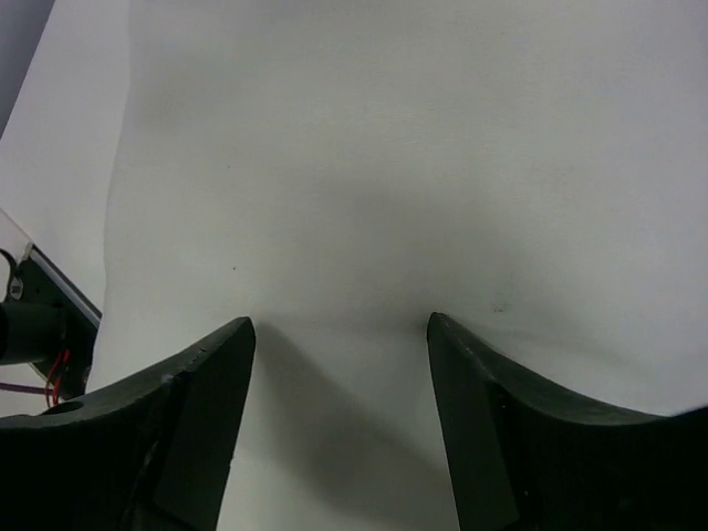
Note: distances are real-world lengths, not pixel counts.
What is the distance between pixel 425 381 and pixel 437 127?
89 mm

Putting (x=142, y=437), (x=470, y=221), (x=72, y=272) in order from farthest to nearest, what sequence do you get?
(x=72, y=272) > (x=470, y=221) > (x=142, y=437)

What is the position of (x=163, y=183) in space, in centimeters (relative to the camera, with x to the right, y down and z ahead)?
(-8.3, -3.7, 19.0)

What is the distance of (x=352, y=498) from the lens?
15.6cm

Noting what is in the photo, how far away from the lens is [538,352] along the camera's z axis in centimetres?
13.9

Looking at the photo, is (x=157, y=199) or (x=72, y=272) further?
(x=72, y=272)

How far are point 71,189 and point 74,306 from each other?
12.7 centimetres

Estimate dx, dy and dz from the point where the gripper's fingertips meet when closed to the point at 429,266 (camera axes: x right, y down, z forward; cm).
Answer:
(3.2, -2.0, 0.1)

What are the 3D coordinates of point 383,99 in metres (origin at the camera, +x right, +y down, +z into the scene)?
(0.011, -0.062, 0.160)

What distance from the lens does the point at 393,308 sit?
153mm

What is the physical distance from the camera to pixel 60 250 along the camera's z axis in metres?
0.44

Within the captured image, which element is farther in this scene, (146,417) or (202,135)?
(202,135)

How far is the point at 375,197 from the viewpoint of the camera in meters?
0.16

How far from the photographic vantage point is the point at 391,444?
0.500 ft

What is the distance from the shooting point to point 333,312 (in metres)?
0.16

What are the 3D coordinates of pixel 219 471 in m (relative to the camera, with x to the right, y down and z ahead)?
(-0.034, 0.053, 0.111)

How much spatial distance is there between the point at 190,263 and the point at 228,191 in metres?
0.03

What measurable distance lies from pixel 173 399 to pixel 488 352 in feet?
0.24

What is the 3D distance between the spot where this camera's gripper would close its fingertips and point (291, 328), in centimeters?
2.3

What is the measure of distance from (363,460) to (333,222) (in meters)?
0.09

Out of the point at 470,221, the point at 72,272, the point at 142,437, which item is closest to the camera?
the point at 142,437

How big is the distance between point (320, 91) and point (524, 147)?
0.261ft

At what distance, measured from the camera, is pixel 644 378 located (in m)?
0.13

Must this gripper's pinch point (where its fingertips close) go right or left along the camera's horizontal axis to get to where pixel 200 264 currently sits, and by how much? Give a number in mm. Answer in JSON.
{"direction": "left", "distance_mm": 57}

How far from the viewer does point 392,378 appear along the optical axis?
0.502 feet

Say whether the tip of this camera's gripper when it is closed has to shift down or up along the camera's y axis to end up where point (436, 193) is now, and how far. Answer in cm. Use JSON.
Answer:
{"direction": "up", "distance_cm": 4.5}

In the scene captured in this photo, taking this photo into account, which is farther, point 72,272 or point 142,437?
point 72,272
